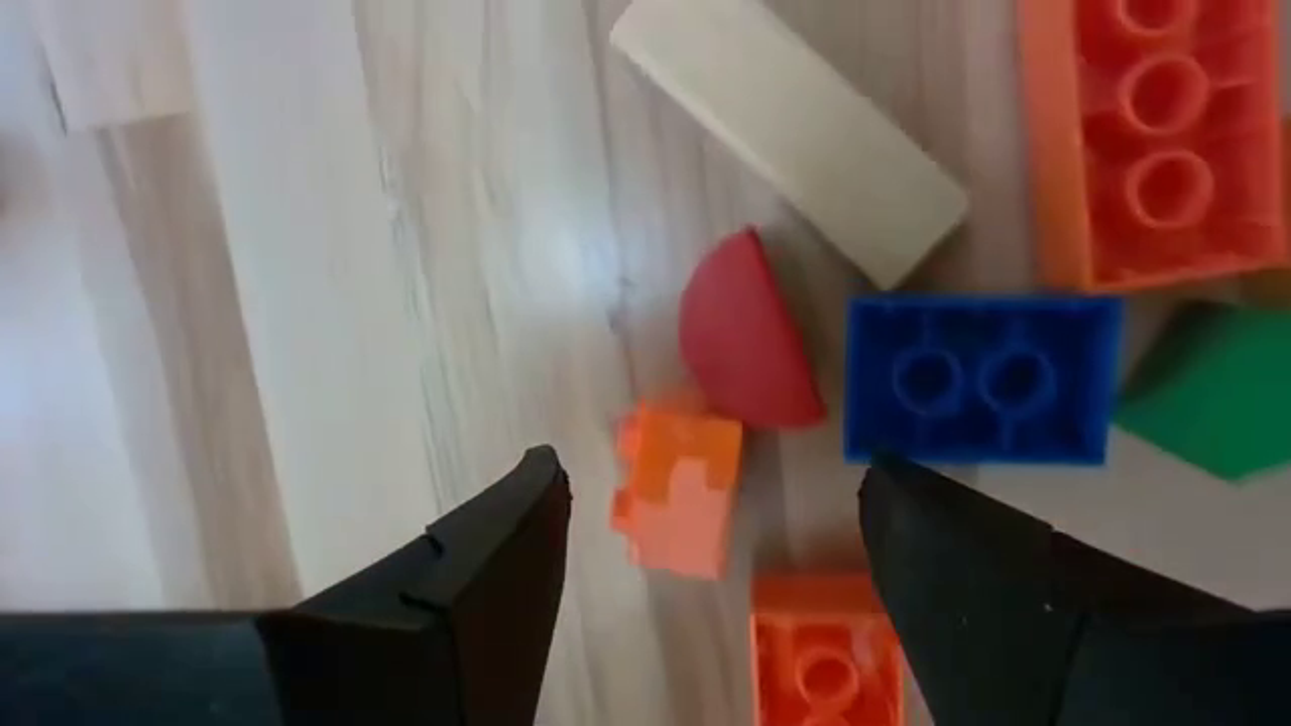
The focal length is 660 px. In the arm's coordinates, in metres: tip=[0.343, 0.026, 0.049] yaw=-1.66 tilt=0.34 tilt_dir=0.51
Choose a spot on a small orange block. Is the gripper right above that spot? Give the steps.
Small orange block: pixel (676, 501)
Spot straight below the gripper: (718, 467)
Gap right in the picture ≈ -0.008 m
Gap up in the picture ≈ -0.007 m
Picture right, in the arm's axes = (cos(yaw), sin(yaw)) = (cos(-1.66), sin(-1.66)) = (-0.089, -0.996)
Picture up, in the arm's axes = (-sin(yaw), cos(yaw)) = (0.996, -0.089)
Move = gap right · picture right + gap up · picture up = -0.008 · (-0.089, -0.996) + (-0.007) · (0.996, -0.089) = (-0.006, 0.009) m
New position = tip + move = (0.343, 0.026) + (-0.006, 0.009) = (0.337, 0.035) m
Distance to move = √((-0.006)² + 0.009²) = 0.011 m
Lined up (within 0.02 m)? 0.011 < 0.02, so yes
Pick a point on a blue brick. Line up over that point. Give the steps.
Blue brick: pixel (983, 378)
Spot straight below the gripper: (718, 467)
Gap right in the picture ≈ 0.048 m
Gap up in the picture ≈ 0.015 m
Picture right, in the arm's axes = (cos(yaw), sin(yaw)) = (cos(-1.66), sin(-1.66)) = (-0.089, -0.996)
Picture up, in the arm's axes = (-sin(yaw), cos(yaw)) = (0.996, -0.089)
Move = gap right · picture right + gap up · picture up = 0.048 · (-0.089, -0.996) + 0.015 · (0.996, -0.089) = (0.011, -0.049) m
New position = tip + move = (0.343, 0.026) + (0.011, -0.049) = (0.354, -0.023) m
Distance to move = √(0.011² + (-0.049)²) = 0.050 m
Lined up already (within 0.02 m)? 0.050 ≥ 0.02, so no
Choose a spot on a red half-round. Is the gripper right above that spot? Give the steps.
Red half-round: pixel (745, 333)
Spot straight below the gripper: (718, 467)
Gap right in the picture ≈ 0.005 m
Gap up in the picture ≈ 0.025 m
Picture right, in the arm's axes = (cos(yaw), sin(yaw)) = (cos(-1.66), sin(-1.66)) = (-0.089, -0.996)
Picture up, in the arm's axes = (-sin(yaw), cos(yaw)) = (0.996, -0.089)
Move = gap right · picture right + gap up · picture up = 0.005 · (-0.089, -0.996) + 0.025 · (0.996, -0.089) = (0.024, -0.007) m
New position = tip + move = (0.343, 0.026) + (0.024, -0.007) = (0.367, 0.019) m
Distance to move = √(0.024² + (-0.007)²) = 0.025 m
Lined up (within 0.02 m)? 0.025 ≥ 0.02, so no
